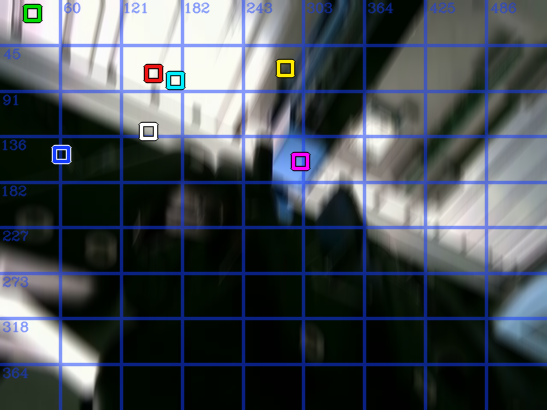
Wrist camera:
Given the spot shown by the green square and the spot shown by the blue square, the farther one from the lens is the spot shown by the blue square.
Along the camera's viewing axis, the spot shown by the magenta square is 15.8 cm out.
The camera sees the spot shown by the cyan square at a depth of 29.5 cm.
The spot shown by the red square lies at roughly 29.2 cm from the camera.
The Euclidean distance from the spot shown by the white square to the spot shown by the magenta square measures 21.1 cm.
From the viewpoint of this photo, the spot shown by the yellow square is 28.1 cm away.
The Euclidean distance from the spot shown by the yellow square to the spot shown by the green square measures 20.8 cm.
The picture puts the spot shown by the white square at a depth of 31.7 cm.
